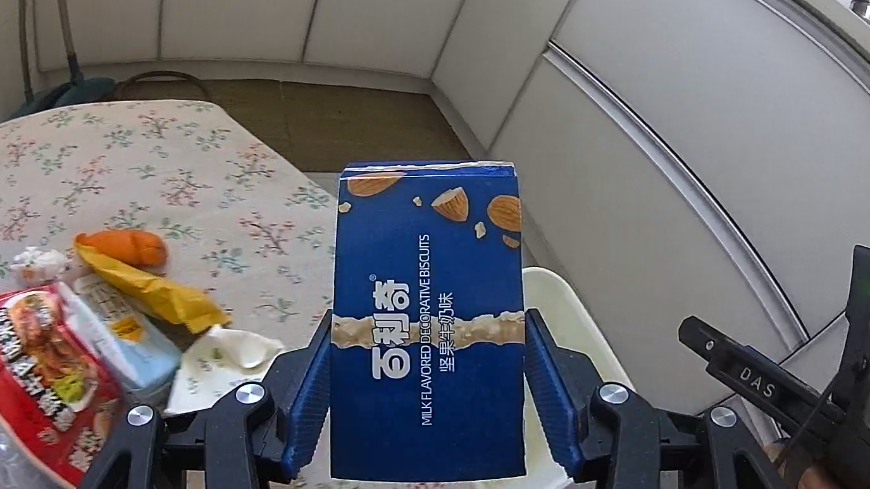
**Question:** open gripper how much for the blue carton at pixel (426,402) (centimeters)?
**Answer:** 5.2 cm

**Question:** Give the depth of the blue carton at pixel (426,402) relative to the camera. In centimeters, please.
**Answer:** 9.5 cm

